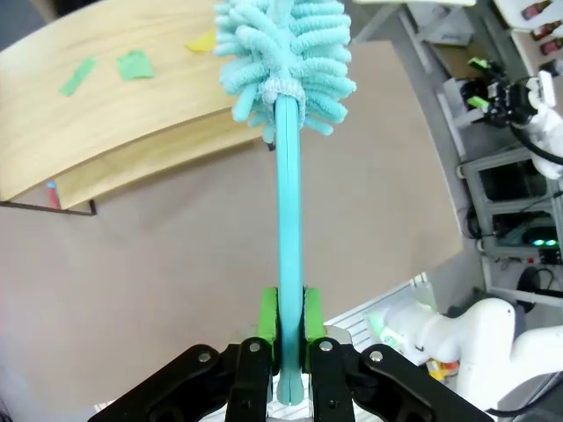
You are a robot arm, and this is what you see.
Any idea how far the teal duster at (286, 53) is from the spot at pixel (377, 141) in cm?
About 65.7 centimeters apart.
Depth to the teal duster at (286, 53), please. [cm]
I'd estimate 12.0 centimeters.
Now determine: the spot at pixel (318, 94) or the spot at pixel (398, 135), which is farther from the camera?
The spot at pixel (398, 135), it's more distant.
